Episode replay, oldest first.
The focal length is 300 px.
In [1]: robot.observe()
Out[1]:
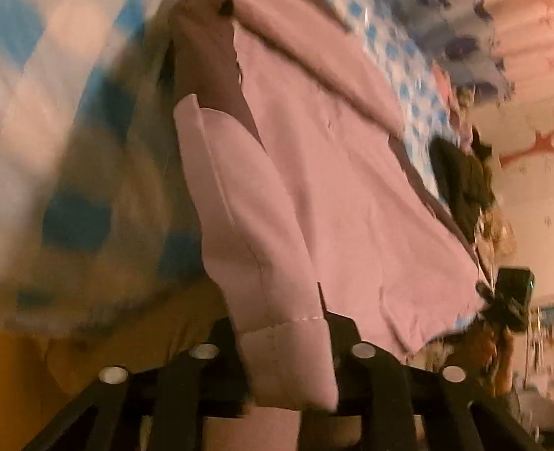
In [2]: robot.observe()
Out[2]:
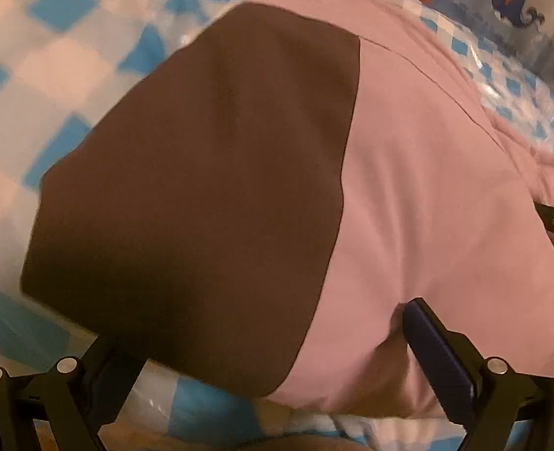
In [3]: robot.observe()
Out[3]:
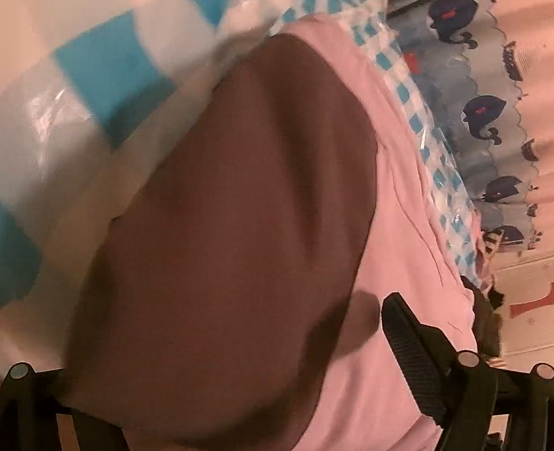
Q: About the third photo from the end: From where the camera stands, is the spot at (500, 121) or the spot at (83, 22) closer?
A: spot at (83, 22)
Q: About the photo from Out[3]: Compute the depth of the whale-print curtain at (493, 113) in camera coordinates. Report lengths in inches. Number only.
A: 38.7
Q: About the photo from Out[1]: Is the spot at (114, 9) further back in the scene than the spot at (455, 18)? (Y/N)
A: N
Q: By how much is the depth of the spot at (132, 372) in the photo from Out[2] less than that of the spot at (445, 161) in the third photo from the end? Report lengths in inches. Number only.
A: 36.0
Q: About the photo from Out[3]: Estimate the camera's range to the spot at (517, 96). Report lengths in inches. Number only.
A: 34.5
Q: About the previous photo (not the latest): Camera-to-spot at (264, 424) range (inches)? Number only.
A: 5.3
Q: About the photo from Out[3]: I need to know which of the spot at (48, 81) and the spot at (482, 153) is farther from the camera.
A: spot at (482, 153)
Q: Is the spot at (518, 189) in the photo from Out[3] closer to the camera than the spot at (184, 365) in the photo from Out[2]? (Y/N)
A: N
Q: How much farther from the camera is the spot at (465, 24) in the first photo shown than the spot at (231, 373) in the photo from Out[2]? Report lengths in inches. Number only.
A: 34.7
